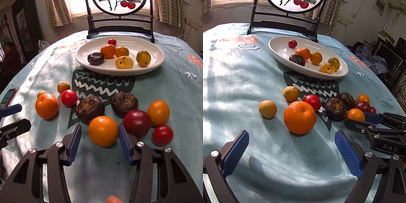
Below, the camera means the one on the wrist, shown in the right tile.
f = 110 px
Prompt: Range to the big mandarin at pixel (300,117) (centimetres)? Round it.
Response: 14 cm

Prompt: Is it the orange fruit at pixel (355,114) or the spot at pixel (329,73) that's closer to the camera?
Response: the orange fruit at pixel (355,114)

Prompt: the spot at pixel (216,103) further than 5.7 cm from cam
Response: yep

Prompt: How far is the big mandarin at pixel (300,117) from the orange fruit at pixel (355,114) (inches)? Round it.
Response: 4 in

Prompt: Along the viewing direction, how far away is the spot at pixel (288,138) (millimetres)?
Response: 147 mm

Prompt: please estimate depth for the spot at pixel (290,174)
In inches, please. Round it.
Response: 4 in

